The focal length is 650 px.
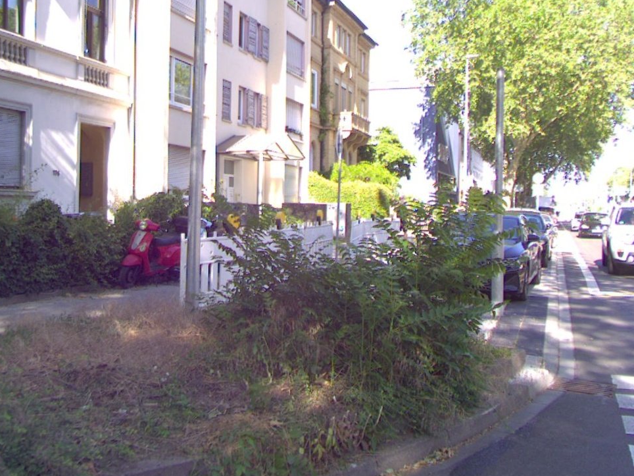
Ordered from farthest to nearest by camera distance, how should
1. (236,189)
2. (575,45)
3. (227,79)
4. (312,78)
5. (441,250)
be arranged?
(575,45)
(312,78)
(236,189)
(227,79)
(441,250)

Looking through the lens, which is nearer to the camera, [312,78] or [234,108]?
[234,108]

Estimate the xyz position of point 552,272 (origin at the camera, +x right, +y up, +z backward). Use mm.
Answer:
(5292, -734, -16053)

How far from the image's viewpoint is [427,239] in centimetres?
525

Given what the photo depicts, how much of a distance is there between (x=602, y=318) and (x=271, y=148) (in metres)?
14.5

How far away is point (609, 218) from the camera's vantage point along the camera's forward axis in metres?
17.7

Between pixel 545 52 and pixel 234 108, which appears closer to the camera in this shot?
pixel 234 108

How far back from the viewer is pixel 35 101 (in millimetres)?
14800

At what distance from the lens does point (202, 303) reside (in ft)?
28.2

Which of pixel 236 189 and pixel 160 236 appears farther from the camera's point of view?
pixel 236 189

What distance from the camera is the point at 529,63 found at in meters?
45.0

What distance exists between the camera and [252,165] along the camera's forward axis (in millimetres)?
26445

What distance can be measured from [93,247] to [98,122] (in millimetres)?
8187

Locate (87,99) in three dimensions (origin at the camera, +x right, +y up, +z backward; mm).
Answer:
(-6134, 3573, -16634)

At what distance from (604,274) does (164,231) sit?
10.2 meters

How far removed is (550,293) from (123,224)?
765cm

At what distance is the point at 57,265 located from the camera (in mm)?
9576

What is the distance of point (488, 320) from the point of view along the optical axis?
9387 millimetres

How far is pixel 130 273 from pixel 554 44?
37015 millimetres

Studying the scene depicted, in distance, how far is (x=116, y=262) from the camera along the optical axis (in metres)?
11.0

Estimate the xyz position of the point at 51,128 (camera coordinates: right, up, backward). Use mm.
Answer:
(-6578, 2617, -15345)

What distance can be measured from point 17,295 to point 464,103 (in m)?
48.7

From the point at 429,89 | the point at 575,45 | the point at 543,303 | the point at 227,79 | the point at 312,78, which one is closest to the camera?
the point at 543,303
